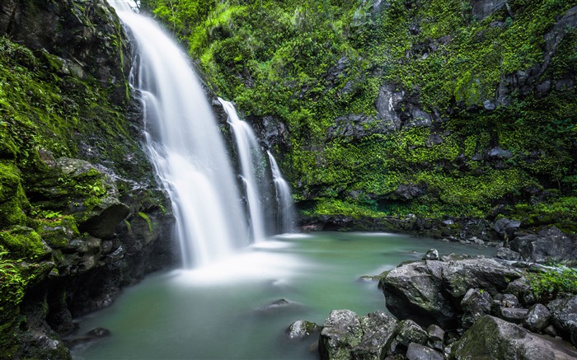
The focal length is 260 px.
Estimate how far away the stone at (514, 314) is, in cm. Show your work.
Opposite edges: (500, 311), (527, 313)
Real size ≈ 31.4 cm
Size in the image = √((527 - 500)² + (313 - 311)²) = 27 px
Depth = focal length · real size / size in the image = 260 · 31.4 / 27 = 302.4 cm
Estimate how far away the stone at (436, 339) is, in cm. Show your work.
Opposite edges: (436, 325), (436, 349)
Real size ≈ 29.6 cm
Size in the image = 349 - 325 = 24 px
Depth = focal length · real size / size in the image = 260 · 29.6 / 24 = 320.7 cm
